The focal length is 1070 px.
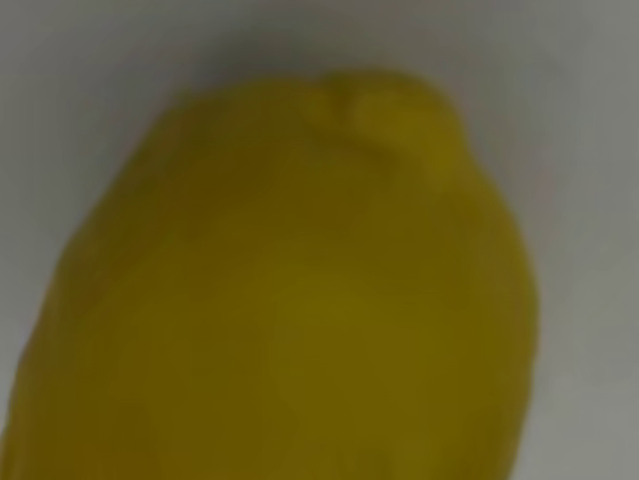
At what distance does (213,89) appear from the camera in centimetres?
16.4

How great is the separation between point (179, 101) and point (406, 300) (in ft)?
0.191

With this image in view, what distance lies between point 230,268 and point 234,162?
1.6 centimetres

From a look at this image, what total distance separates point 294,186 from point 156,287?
2.0 cm

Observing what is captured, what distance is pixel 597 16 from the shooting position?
0.515 ft

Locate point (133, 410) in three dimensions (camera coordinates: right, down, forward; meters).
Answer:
(-0.021, 0.019, 0.119)

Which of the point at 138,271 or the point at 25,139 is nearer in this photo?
the point at 138,271

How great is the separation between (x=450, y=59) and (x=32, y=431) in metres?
0.080

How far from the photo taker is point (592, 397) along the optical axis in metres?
0.174

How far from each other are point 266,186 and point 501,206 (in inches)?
1.86

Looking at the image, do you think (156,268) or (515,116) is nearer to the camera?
(156,268)

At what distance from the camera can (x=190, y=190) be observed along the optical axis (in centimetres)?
12.9

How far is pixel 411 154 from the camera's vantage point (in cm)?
14.0

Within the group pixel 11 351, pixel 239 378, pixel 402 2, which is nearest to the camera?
pixel 239 378

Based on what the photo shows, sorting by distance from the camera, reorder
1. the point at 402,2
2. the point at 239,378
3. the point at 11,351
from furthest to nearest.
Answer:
the point at 11,351, the point at 402,2, the point at 239,378

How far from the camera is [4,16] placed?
16.5 cm

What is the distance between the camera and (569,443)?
177 millimetres

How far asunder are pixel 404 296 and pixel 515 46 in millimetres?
51

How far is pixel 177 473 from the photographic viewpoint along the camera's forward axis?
118 millimetres

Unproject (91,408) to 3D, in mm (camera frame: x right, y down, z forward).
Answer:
(-26, 19, 121)

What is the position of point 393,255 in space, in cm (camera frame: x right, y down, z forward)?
(0.9, 0.2, 12.8)

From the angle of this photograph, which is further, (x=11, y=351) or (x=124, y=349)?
(x=11, y=351)

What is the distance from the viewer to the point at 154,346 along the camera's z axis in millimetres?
120
